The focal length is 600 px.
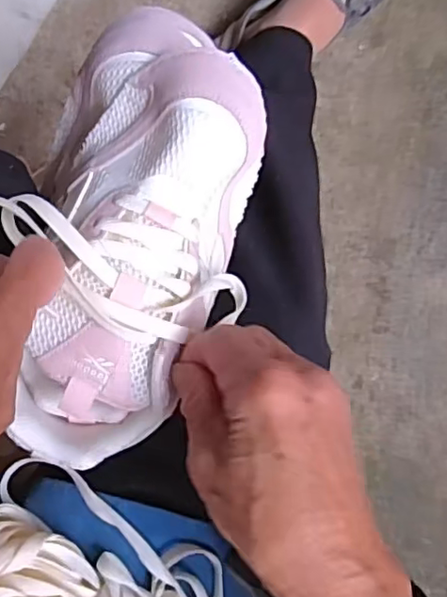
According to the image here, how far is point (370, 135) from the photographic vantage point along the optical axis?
2.498 ft

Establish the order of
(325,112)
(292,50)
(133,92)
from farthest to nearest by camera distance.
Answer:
(325,112)
(292,50)
(133,92)

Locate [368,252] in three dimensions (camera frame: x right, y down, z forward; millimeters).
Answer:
(166, -56, 775)

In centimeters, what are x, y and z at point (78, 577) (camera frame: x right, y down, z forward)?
(-7.6, 14.4, 30.6)

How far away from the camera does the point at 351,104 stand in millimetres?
755

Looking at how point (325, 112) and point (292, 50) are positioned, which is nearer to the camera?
point (292, 50)

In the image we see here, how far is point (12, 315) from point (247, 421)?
100 millimetres

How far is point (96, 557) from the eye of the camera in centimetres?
31.9

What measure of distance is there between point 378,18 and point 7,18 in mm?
440

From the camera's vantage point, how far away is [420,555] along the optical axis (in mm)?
839

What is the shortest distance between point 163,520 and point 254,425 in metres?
0.121

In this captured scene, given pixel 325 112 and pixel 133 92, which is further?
pixel 325 112

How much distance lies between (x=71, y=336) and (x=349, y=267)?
532 millimetres

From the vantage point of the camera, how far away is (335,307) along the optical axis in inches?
30.57

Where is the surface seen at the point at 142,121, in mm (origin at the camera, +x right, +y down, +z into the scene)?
(-44, -93, 310)

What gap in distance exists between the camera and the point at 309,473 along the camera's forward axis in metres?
0.236

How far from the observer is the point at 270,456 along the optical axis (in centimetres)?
23.7

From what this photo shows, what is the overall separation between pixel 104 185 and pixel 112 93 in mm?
56

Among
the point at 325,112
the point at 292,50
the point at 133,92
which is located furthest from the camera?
the point at 325,112

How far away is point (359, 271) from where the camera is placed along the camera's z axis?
0.775 m

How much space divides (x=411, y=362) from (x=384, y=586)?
0.586 meters

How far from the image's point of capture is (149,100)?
308mm
